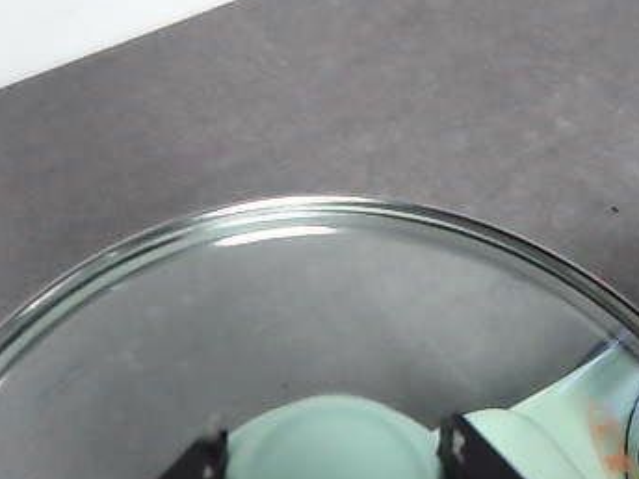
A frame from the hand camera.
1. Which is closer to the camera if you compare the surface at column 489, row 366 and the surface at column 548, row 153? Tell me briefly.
Closer: the surface at column 489, row 366
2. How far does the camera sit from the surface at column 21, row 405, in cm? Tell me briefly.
15.3 centimetres, roughly.
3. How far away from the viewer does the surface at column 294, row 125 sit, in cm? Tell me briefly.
Somewhere near 54.2 centimetres.
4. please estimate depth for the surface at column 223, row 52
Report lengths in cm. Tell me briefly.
The surface at column 223, row 52 sits about 58.4 centimetres away.
